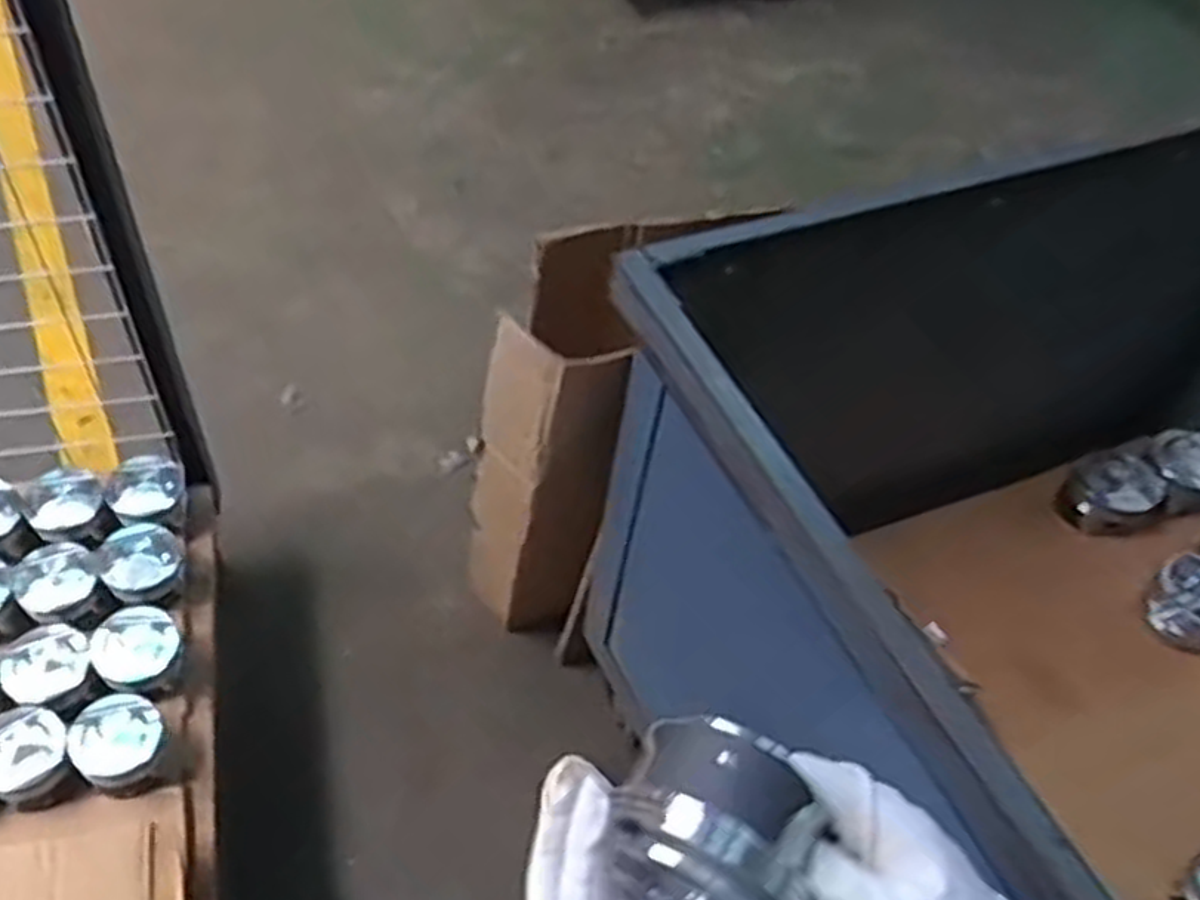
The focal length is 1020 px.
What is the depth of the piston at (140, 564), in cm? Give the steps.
Endpoints: (96, 563), (186, 563)
True span: about 9.5 cm
Span in the image = 186 - 96 = 90 px
Distance = focal length * true span / span in the image = 1020 * 9.5 / 90 = 107.7 cm
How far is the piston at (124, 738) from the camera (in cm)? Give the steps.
Endpoints: (67, 744), (169, 744)
True span: about 9.7 cm
Span in the image = 169 - 67 = 102 px
Distance = focal length * true span / span in the image = 1020 * 9.7 / 102 = 97.0 cm
